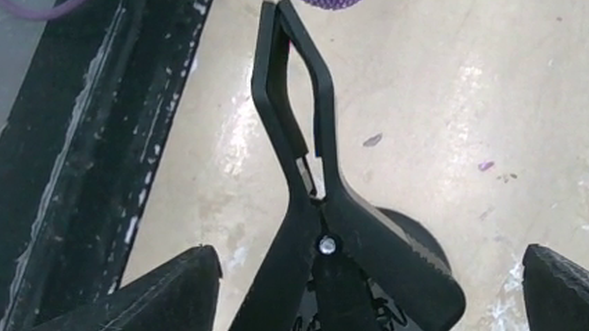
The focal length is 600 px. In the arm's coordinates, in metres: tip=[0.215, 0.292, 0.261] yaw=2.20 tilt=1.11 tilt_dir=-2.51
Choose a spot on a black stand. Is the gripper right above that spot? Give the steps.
Black stand: at (356, 295)
Going straight down, the gripper lands at: (366, 293)
Offset right in the image ≈ -0.002 m
Offset up in the image ≈ -0.003 m
Image right, in the arm's axes = (cos(yaw), sin(yaw)) = (cos(2.20), sin(2.20)) = (-0.589, 0.808)
Image up, in the arm's axes = (-sin(yaw), cos(yaw)) = (-0.808, -0.589)
Move = offset right · image right + offset up · image up = -0.002 · (-0.589, 0.808) + (-0.003) · (-0.808, -0.589) = (0.004, 0.000) m
New position = tip + move = (0.215, 0.292) + (0.004, 0.000) = (0.219, 0.292) m
Distance to move = √(0.004² + 0.000²) = 0.004 m
Lined up (within 0.02 m)? 0.004 < 0.02, so yes
